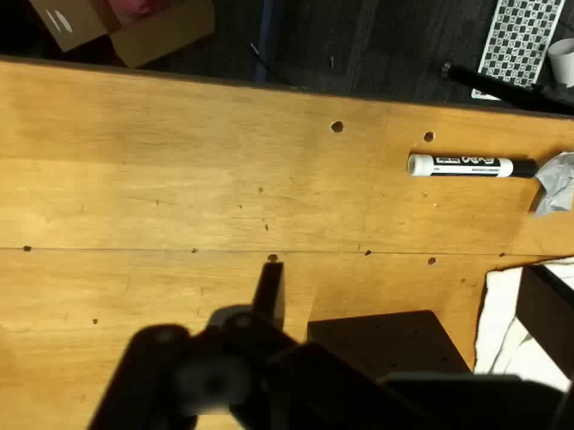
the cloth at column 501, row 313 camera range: 475 mm
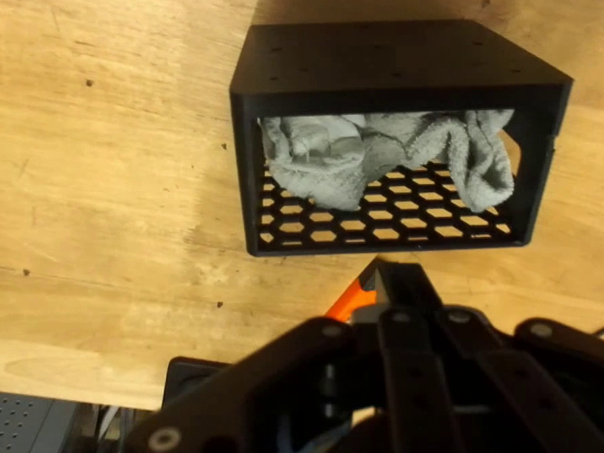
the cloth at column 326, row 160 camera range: 243 mm
